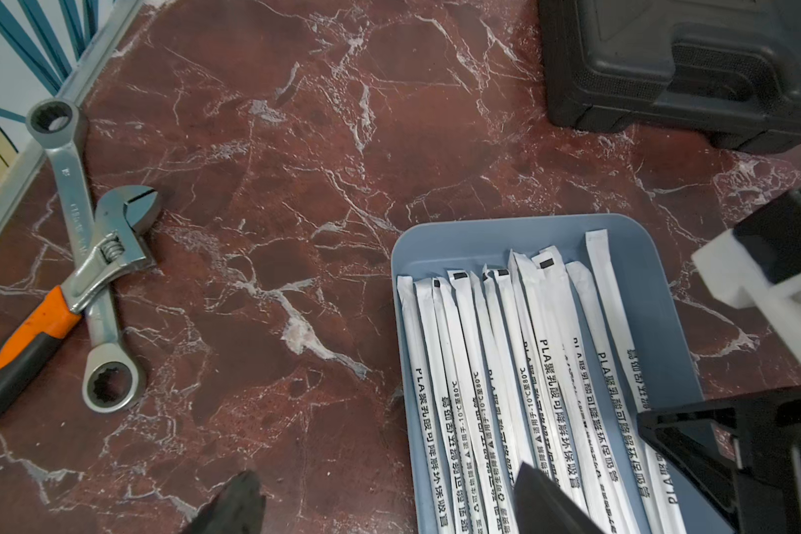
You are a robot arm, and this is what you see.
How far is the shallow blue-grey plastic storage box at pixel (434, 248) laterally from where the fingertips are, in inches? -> right: 1.3 in
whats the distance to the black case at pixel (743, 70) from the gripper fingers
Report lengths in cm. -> 40.9 cm
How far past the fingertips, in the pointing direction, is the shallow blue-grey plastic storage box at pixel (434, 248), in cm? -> 16.5 cm
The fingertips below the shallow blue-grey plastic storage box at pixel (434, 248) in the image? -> yes
